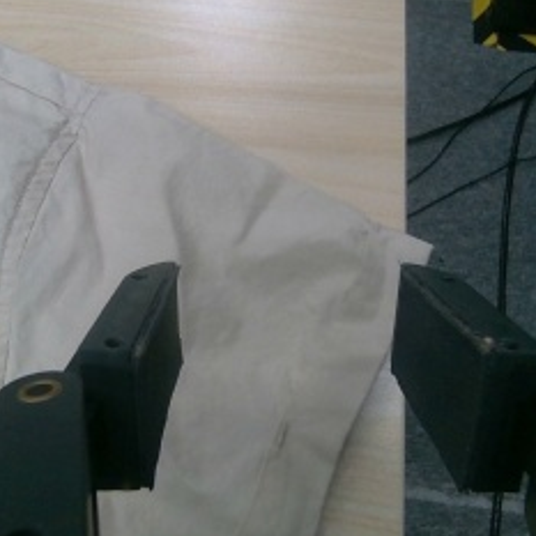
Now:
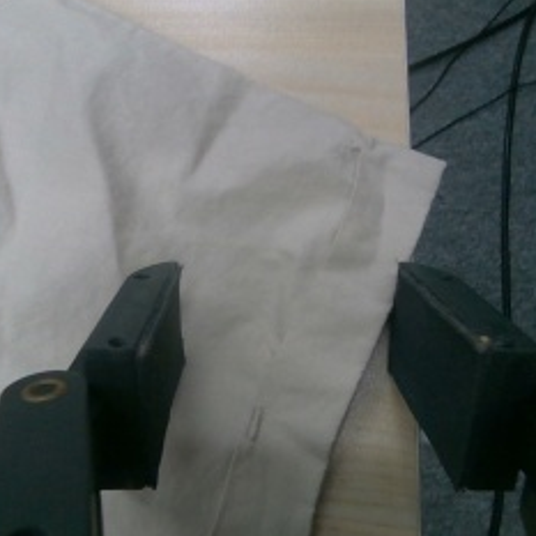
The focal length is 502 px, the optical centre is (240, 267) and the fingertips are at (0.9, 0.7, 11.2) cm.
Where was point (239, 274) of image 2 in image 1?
[273, 320]
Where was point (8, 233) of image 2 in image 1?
[98, 278]
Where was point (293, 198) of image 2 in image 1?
[315, 263]
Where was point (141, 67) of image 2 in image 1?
[206, 160]
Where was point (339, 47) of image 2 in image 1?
[353, 149]
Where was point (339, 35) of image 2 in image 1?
[353, 141]
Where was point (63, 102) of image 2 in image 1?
[143, 180]
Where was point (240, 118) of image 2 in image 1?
[278, 202]
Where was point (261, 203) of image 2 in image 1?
[291, 268]
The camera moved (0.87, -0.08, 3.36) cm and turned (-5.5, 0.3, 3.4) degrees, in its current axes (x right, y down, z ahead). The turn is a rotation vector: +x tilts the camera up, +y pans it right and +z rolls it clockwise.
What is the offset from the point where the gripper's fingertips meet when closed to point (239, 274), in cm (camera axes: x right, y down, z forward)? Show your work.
Match in image 1: (273, 320)
Lens distortion: small
With the camera's turn undone = (273, 320) rotated by (5.5, -0.3, -3.4) degrees = (272, 270)
Parallax in x = 272 - 239 = 33 px
Pixels from centre = 272 - 240 = 32 px
Depth = (focal length × move right - pixels from centre × move ahead) / parallax = (502 × 0.87 - 32 × 3.36) / 33 = (436.74 - 107.52) / 33 = 329.22 / 33 = 10.0 cm
Right of the camera = (x - centre x) × depth / focal length = (239 - 240) × 10.0 / 502 = 0.0 cm
Down from the camera = (y - centre y) × depth / focal length = (274 - 267) × 10.0 / 502 = 0.1 cm
From the fingertips = (right, down, depth) - fingertips = (0.0, 0.1, 10.0) - (0.9, 0.7, 11.2) = (-0.9, -0.6, -1.2) cm
Would closing now pinch that exact spot? yes
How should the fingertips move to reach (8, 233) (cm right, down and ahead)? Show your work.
Match in image 1: (98, 278)
Lens distortion: small
With the camera's turn undone = (98, 278) rotated by (5.5, -0.3, -3.4) degrees = (94, 238)
Parallax in x = 94 - 8 = 86 px
Pixels from centre = 94 - 240 = -146 px
Depth = (focal length × move right - pixels from centre × move ahead) / parallax = (502 × 0.87 - (-146) × 3.36) / 86 = (436.74 - (-490.56)) / 86 = 927.3 / 86 = 10.8 cm
Right of the camera = (x - centre x) × depth / focal length = (8 - 240) × 10.8 / 502 = -5.0 cm
Down from the camera = (y - centre y) × depth / focal length = (233 - 267) × 10.8 / 502 = -0.7 cm
From the fingertips = (right, down, depth) - fingertips = (-5.0, -0.7, 10.8) - (0.9, 0.7, 11.2) = (-5.9, -1.4, -0.4) cm
Would closing now pinch that exact spot? no
